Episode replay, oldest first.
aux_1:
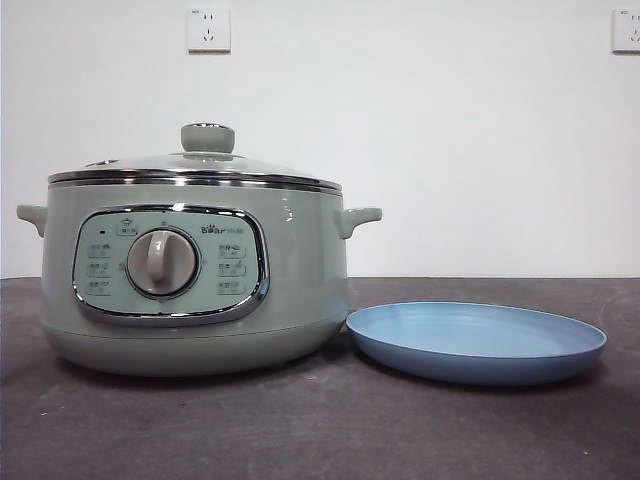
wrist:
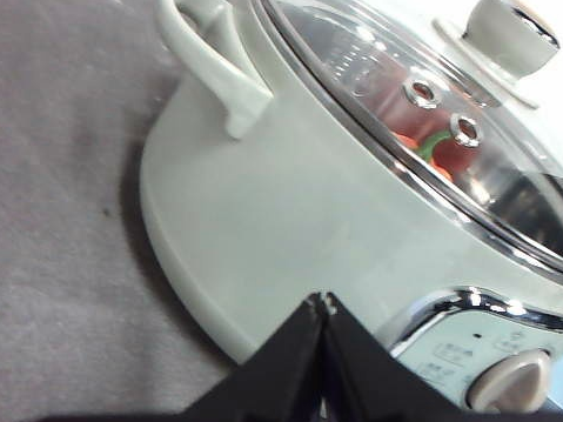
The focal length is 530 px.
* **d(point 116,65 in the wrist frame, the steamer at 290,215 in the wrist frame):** 246mm.
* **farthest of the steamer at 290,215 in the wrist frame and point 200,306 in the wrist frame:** Point 200,306 in the wrist frame.
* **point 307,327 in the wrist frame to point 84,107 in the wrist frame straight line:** 273mm.
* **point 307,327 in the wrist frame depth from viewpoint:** 109mm.
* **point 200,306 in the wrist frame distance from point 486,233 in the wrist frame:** 128mm.
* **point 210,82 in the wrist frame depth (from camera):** 197mm.
